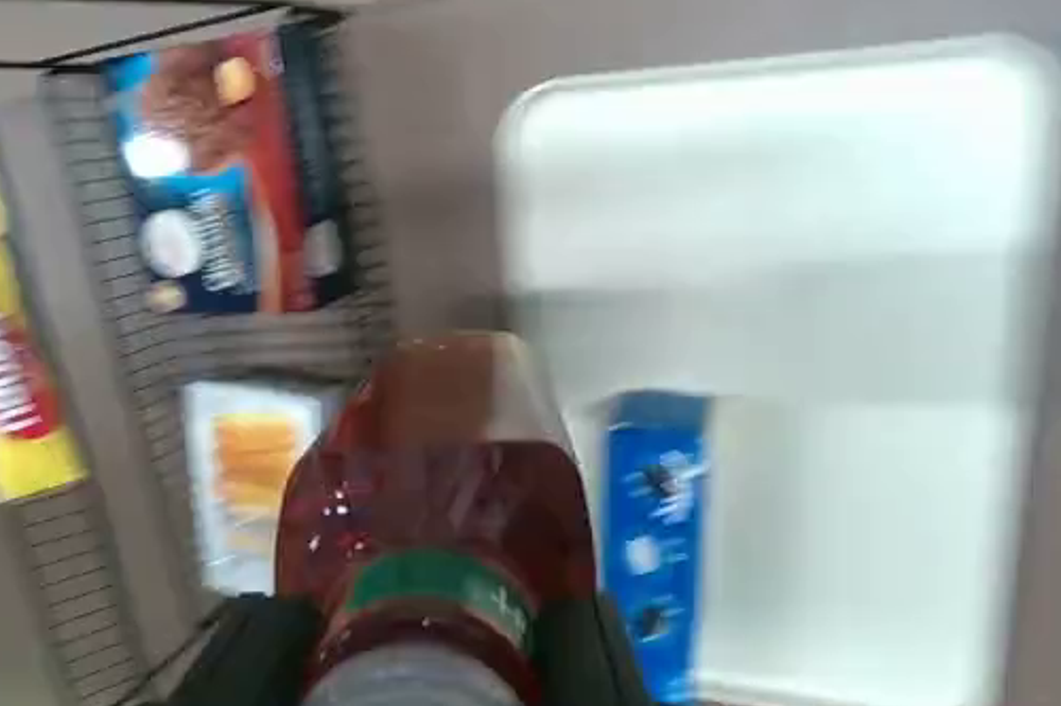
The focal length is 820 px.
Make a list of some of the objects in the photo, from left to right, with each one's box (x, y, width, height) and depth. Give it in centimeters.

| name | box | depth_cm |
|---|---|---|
| blue cookie package | [102, 23, 252, 291] | 46.5 |
| white food package | [182, 380, 158, 216] | 53.0 |
| blue box | [603, 390, 108, 314] | 43.2 |

